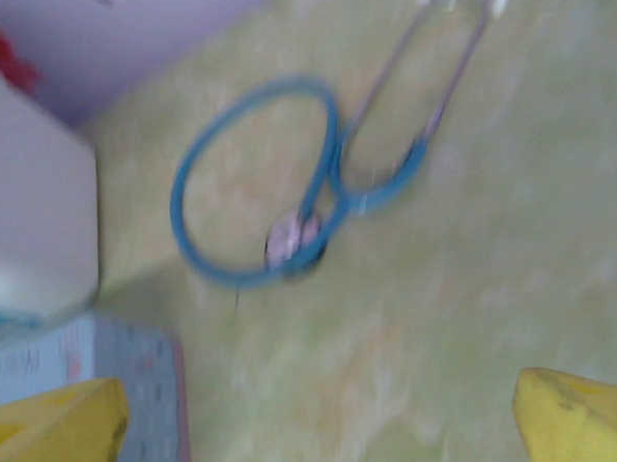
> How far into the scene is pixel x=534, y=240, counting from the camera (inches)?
8.5in
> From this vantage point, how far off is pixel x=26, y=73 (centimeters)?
43.4cm
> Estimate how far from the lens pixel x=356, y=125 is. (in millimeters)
300mm
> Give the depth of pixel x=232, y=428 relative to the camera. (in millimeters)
249mm
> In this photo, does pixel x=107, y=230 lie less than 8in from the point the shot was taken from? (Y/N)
N
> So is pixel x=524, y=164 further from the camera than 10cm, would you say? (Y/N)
Y
